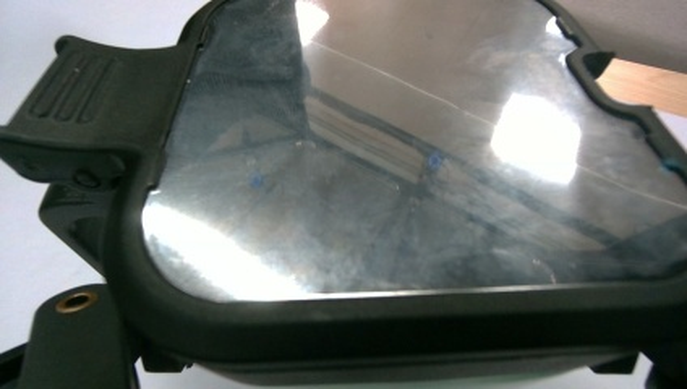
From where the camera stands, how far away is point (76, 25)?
1.024 feet

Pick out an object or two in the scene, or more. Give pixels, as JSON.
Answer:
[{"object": "case", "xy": [405, 177]}]

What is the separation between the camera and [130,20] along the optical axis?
314 mm

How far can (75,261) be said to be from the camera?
17.2cm

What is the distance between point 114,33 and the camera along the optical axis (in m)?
0.301

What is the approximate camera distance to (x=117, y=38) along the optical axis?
29.6 centimetres

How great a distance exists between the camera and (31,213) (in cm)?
19.1
